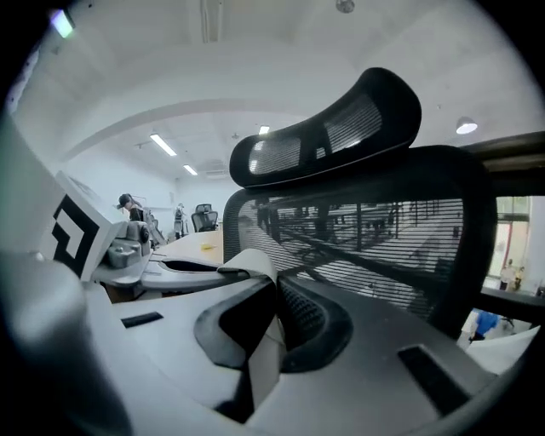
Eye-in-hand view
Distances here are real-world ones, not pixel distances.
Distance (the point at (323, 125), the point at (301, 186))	13.0cm
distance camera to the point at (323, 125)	21.1cm
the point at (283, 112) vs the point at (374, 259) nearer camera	the point at (374, 259)
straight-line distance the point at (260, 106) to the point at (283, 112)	32.1cm
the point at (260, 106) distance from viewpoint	122.4cm
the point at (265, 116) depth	287.6cm
